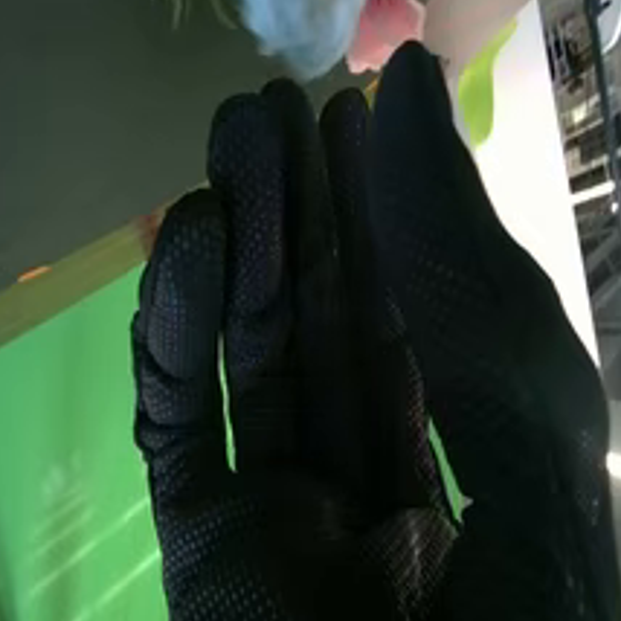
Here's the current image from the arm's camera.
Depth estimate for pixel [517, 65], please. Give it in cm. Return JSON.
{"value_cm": 234.3}

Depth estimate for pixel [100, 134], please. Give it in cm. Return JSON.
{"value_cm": 17.8}

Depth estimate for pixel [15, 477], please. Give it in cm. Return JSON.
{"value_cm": 102.2}

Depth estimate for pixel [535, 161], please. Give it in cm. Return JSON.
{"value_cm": 234.3}

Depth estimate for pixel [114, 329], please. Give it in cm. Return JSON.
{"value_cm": 110.4}

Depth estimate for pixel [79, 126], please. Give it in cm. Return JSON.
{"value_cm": 16.6}

